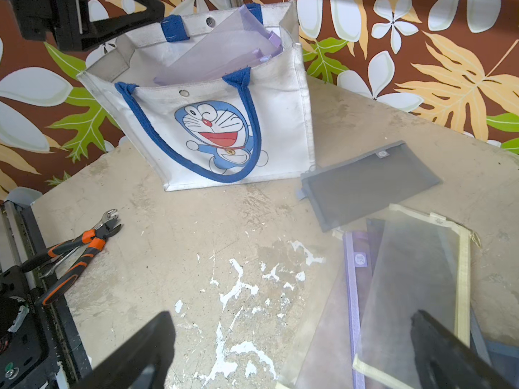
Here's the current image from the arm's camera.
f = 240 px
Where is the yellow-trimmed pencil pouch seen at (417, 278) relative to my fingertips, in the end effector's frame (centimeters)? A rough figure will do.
Right 16 cm, down 15 cm, forward 17 cm

